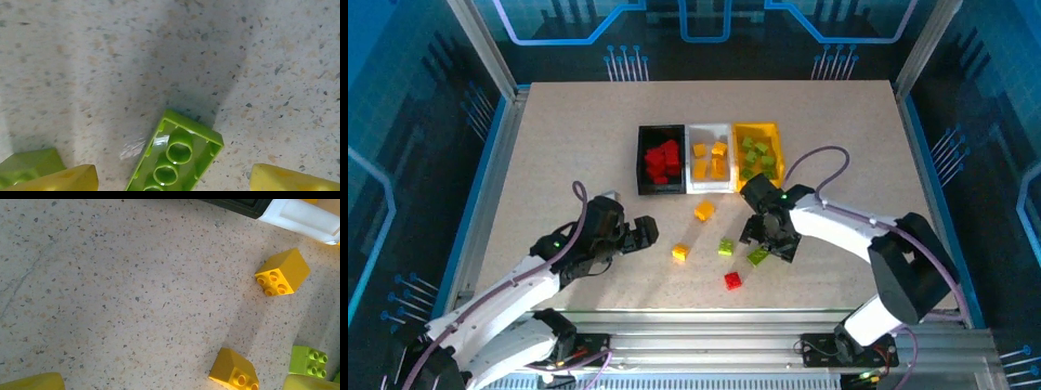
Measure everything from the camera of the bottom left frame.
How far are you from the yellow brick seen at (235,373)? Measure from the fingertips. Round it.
Estimated at 4 inches.
